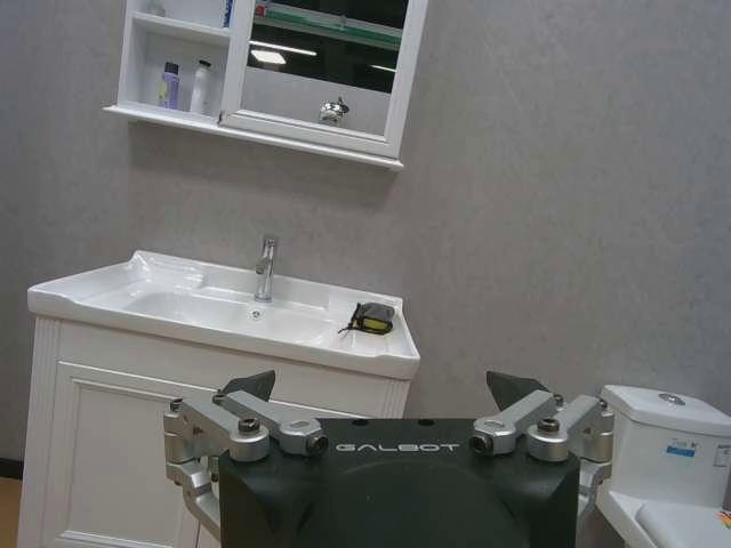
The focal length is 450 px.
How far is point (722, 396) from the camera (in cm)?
139.3
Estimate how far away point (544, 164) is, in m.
1.294
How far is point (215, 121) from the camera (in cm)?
117.9
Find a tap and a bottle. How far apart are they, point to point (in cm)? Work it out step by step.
Tap: at (265, 267), depth: about 124.9 cm
Bottle: at (199, 102), depth: about 121.4 cm
Offset in the image plane: about 48.6 cm
Depth offset = 124.9 - 121.4 = 3.5 cm
Distance = sqrt(offset in the image plane^2 + depth offset^2) = sqrt(48.6^2 + 3.5^2) = 48.7 cm
